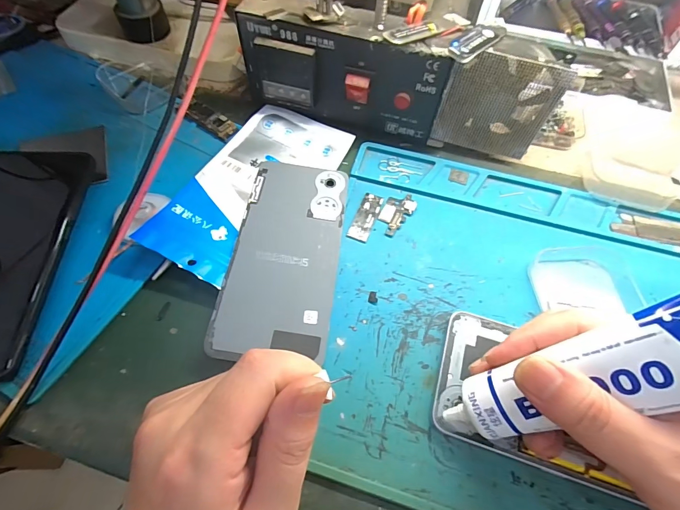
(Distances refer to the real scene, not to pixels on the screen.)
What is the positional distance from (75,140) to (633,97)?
518 mm

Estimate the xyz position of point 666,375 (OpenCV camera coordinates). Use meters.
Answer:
(0.123, 0.046, 0.136)

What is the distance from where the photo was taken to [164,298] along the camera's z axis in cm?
24.0

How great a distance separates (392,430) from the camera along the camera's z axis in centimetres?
20.4

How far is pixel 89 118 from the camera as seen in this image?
12.25 inches

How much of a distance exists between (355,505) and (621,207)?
0.289 m

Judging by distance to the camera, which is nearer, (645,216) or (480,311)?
(480,311)

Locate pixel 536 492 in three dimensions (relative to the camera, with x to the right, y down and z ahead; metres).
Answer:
(0.104, 0.126, 0.191)

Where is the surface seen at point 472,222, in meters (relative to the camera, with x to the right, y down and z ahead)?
(0.102, -0.025, 0.278)

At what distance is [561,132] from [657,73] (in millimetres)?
162

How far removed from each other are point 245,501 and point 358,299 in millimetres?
132

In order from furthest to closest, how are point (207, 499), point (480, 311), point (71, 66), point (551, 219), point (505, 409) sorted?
point (71, 66) > point (551, 219) > point (480, 311) > point (505, 409) > point (207, 499)

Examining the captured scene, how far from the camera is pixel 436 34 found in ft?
0.825

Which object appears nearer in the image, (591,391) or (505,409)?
(591,391)

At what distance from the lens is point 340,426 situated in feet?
0.670

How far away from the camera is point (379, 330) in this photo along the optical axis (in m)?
0.234

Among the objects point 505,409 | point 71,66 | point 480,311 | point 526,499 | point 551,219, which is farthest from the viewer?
point 71,66

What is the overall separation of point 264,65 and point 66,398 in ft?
0.862

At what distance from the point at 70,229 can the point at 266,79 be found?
0.604ft

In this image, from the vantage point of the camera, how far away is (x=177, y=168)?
286mm

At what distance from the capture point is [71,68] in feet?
1.127

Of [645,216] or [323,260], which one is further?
[645,216]

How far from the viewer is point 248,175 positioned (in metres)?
0.283
